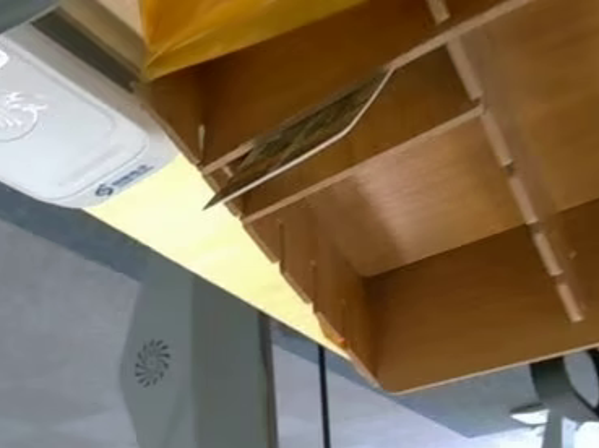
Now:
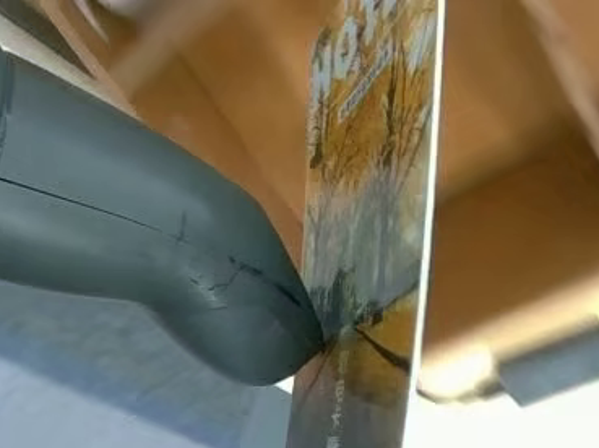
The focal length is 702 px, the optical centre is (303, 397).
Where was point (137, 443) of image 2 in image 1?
[26, 256]
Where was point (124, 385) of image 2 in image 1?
[14, 197]
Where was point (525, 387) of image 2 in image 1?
hidden
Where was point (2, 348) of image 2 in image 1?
out of view
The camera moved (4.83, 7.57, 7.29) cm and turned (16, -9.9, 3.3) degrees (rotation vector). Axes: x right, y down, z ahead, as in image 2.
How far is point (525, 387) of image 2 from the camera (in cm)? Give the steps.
In image 1: hidden, so can't triangulate
Estimated depth ≈ 44.0 cm
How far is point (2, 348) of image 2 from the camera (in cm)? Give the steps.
In image 1: out of view, so can't triangulate
Estimated depth ≈ 160.9 cm
